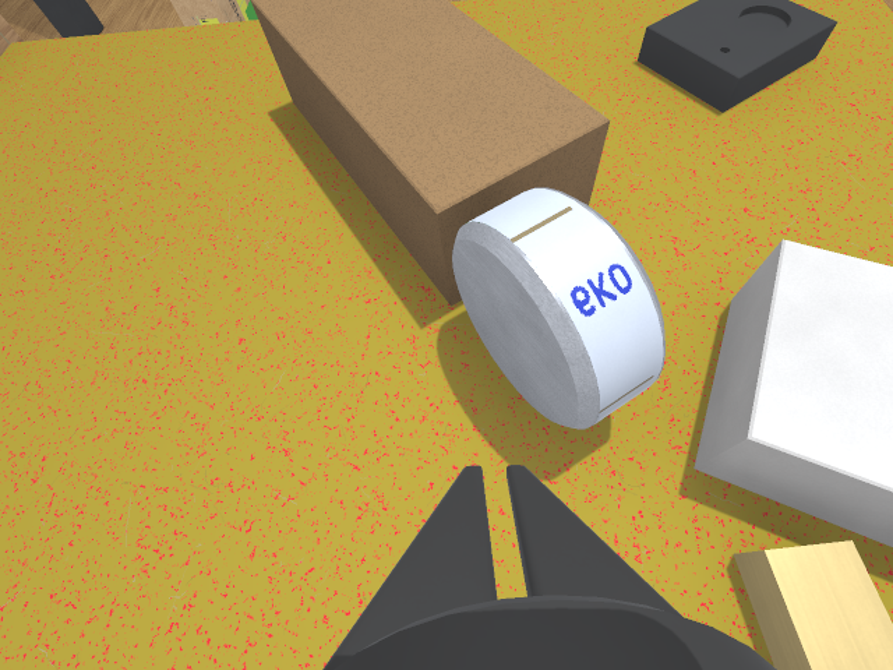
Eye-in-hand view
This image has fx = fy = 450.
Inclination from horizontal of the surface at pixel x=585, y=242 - 7 deg
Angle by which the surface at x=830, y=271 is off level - 0 deg
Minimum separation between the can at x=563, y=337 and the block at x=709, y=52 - 17.6 cm
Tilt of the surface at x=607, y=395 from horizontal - 72 deg
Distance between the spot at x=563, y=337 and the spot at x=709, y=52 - 24.9 cm
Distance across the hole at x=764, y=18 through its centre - 2.9 cm
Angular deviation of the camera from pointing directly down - 29 deg
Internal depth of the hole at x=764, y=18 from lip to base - 0.4 cm
